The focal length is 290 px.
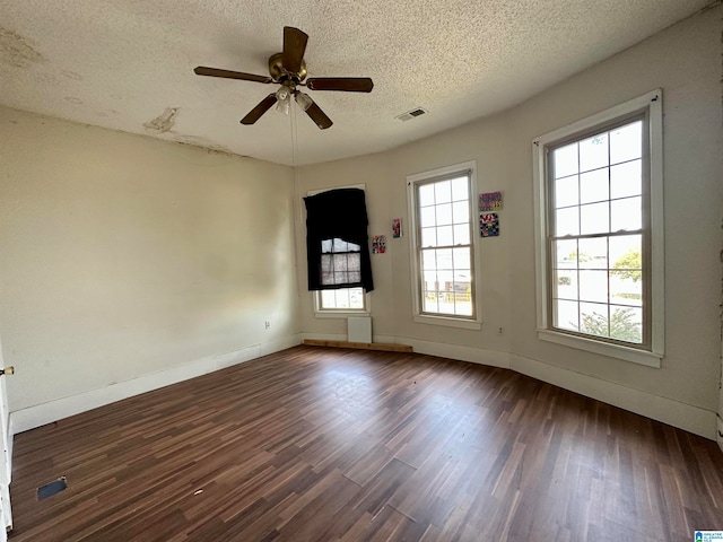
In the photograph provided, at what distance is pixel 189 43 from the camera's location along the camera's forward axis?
78.4 inches

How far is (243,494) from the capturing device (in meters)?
1.71

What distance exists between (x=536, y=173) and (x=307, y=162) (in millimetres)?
3155

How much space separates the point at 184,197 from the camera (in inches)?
141

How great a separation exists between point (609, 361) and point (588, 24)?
8.53ft

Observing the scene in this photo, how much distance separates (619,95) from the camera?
233 cm

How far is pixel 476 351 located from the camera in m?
3.58

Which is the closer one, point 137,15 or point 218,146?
point 137,15

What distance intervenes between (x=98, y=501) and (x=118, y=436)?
82 cm

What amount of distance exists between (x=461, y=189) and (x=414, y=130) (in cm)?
93

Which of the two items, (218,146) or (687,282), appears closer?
(687,282)

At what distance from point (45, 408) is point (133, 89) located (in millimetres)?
2965

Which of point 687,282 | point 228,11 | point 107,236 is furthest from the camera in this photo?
point 107,236

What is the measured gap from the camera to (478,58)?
2.26 metres

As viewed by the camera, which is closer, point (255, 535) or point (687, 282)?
point (255, 535)

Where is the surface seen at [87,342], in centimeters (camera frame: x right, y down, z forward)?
(-275, 72, 290)

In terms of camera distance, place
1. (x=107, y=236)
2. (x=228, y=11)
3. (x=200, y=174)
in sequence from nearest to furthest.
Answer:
(x=228, y=11)
(x=107, y=236)
(x=200, y=174)

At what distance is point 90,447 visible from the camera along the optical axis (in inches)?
88.4

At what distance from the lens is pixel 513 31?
200 centimetres

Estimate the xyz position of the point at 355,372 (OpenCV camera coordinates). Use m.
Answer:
(-0.08, 1.22, 3.50)

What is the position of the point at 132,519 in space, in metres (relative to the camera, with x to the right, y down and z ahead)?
(-1.24, 1.35, 1.57)

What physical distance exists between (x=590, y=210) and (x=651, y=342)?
119cm

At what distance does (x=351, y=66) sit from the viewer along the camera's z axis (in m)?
2.28
